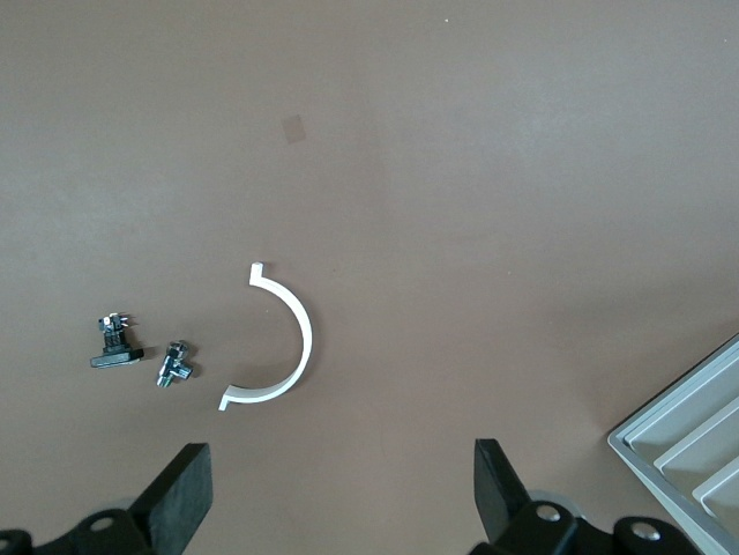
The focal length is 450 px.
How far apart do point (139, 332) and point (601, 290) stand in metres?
0.589

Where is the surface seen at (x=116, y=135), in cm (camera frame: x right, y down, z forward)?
(-30.8, -17.6, 53.2)

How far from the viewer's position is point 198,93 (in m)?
0.524

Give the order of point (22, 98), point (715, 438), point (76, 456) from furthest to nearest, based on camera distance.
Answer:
point (76, 456)
point (22, 98)
point (715, 438)

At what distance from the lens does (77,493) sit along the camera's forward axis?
0.608 metres

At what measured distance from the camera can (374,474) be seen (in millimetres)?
602

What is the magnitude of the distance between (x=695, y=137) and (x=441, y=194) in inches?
12.19

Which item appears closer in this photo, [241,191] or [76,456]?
[241,191]

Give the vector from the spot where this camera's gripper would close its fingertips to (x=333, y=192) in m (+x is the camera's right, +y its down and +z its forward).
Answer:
(-0.038, -0.171, 0.378)

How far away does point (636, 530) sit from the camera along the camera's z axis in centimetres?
9.5

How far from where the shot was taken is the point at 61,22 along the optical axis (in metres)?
0.512

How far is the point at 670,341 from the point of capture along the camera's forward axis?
1.870 feet

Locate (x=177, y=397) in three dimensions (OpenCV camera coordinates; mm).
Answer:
(-257, 150, 585)

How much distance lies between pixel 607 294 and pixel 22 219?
73.5 centimetres

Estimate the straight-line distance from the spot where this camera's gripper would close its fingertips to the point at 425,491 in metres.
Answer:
0.501

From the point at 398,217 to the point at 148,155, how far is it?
12.26 inches

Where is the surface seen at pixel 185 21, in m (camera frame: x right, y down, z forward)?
(-0.216, -0.301, 0.511)

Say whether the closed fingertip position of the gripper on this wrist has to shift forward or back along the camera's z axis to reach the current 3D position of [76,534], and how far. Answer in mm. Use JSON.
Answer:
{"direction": "back", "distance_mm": 64}

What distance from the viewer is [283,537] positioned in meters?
0.618

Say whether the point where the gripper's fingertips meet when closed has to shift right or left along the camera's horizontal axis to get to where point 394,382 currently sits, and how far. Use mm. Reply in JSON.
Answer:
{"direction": "right", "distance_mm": 38}

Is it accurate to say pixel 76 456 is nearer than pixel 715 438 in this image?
No

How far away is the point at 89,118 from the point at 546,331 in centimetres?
61.7

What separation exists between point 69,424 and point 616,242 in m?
0.746

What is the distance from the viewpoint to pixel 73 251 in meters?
0.555

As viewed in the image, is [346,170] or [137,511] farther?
[346,170]

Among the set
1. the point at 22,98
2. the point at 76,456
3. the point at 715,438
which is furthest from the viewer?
the point at 76,456

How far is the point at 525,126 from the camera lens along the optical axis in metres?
0.528
